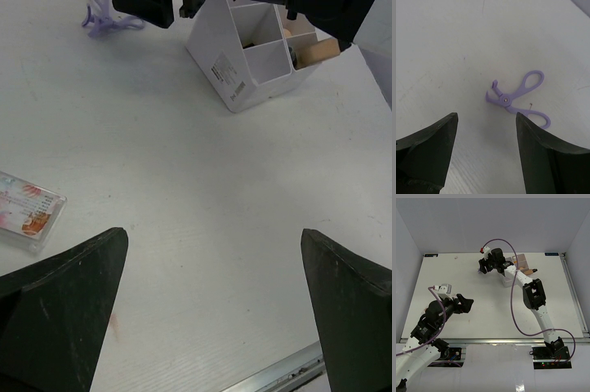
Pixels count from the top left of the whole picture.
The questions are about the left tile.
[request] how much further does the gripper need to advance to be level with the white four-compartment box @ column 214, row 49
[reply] 0.392 metres forward.
